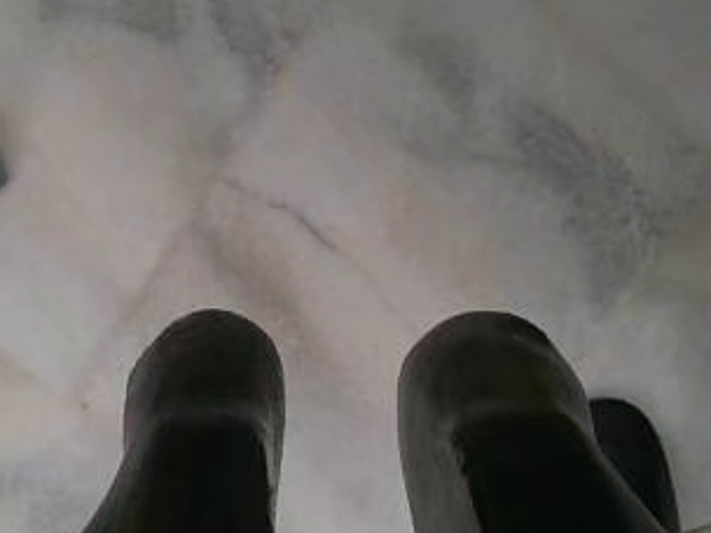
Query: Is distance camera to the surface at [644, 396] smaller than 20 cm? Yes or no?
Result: No
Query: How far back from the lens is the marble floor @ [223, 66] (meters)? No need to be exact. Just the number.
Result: 0.65
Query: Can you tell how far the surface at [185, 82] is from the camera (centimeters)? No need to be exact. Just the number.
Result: 65
